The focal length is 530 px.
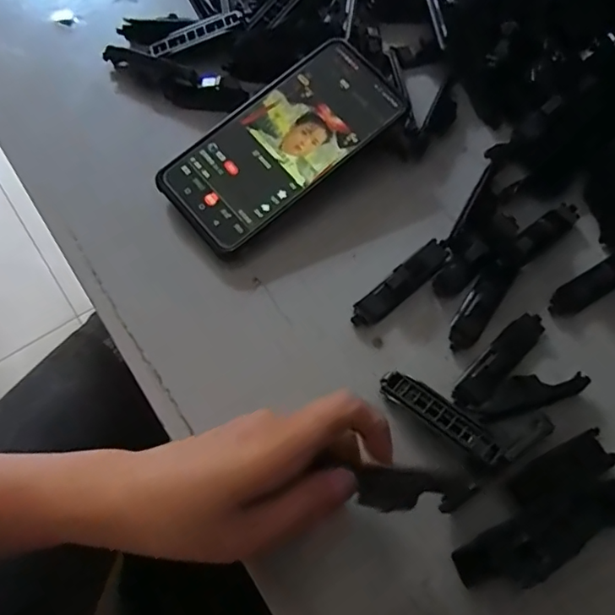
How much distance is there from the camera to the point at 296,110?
1.202 ft

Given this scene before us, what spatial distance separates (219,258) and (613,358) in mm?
259

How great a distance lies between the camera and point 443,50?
40.5cm

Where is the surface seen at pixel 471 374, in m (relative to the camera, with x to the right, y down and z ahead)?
(0.099, 0.041, 0.319)

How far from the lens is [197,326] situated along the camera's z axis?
329mm

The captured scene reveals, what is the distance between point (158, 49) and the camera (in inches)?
16.05

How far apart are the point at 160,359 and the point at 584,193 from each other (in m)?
0.309

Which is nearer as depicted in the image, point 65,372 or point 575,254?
point 575,254

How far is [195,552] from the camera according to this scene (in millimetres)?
228

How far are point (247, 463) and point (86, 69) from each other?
1.162 feet

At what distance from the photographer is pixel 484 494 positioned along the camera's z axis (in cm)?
29.3

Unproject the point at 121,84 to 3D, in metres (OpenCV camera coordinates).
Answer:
(-0.144, -0.173, 0.407)

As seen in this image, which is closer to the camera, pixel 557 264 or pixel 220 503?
pixel 220 503

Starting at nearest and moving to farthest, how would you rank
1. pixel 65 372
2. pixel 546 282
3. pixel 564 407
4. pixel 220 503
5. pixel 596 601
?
pixel 220 503 → pixel 596 601 → pixel 564 407 → pixel 546 282 → pixel 65 372

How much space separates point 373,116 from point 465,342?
0.544ft

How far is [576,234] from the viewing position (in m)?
0.364

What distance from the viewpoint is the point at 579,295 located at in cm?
34.9

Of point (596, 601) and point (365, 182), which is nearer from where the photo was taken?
point (596, 601)

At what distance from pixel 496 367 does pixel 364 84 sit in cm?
21.2

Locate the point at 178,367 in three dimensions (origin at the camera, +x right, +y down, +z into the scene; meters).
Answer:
(-0.078, 0.036, 0.318)

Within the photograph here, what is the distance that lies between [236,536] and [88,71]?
0.373 meters

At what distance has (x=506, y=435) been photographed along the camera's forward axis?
0.300 metres

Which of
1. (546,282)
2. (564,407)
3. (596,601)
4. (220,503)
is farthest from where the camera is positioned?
(546,282)
